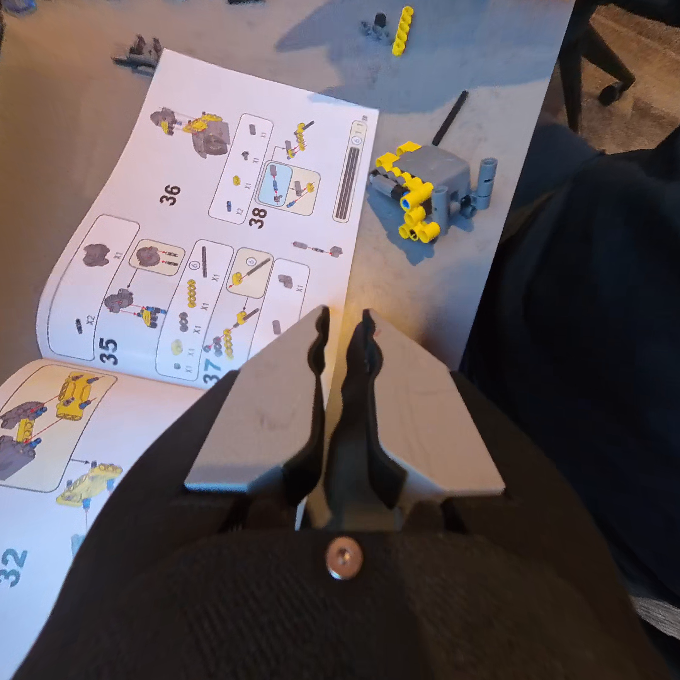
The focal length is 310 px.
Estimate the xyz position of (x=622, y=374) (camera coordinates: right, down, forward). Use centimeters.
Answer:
(15.6, 2.0, 16.8)

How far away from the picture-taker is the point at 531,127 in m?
0.202

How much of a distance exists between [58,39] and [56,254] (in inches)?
5.10

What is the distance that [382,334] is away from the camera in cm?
11.1

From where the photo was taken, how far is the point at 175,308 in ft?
0.452

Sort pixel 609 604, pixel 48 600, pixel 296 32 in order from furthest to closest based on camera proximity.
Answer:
pixel 296 32
pixel 48 600
pixel 609 604

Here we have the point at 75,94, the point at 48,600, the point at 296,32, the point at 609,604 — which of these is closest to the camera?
the point at 609,604

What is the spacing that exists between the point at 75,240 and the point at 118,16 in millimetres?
151

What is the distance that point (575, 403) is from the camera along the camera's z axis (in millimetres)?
191

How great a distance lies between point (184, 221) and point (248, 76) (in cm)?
10.5

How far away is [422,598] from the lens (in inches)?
1.78

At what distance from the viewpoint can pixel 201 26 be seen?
7.43 inches

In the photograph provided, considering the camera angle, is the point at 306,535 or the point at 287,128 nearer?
the point at 306,535

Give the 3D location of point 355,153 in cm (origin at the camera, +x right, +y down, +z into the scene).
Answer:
(0.9, -10.8, 18.2)

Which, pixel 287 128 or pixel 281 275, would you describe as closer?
pixel 281 275

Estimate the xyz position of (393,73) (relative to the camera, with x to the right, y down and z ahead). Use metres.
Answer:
(0.034, -0.170, 0.198)

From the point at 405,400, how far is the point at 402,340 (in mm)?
29

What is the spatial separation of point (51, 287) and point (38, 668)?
0.447 feet

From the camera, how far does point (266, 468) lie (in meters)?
0.068

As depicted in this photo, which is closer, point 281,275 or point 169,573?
point 169,573

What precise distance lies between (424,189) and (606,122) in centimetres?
154.0

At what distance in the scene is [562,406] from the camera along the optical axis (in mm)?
198

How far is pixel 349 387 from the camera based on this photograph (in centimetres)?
15.3
